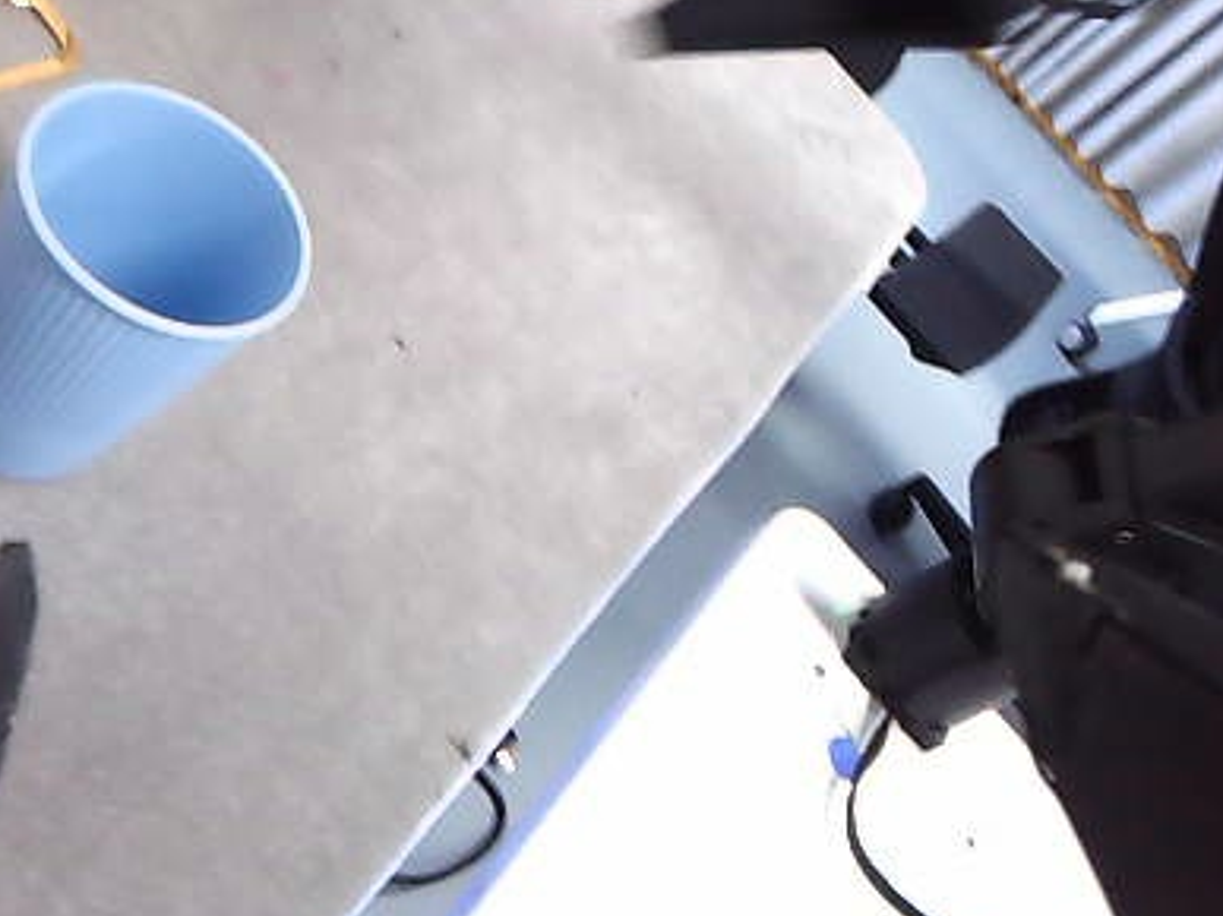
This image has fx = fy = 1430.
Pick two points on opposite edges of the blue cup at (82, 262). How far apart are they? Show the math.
True size ≈ 7.6 cm
Edge pixels: (12, 168), (180, 394)
Size in the image = √((180 - 12)² + (394 - 168)²) = 282 px
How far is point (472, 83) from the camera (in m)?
0.706
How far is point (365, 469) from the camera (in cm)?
52.1
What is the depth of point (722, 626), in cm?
59.2
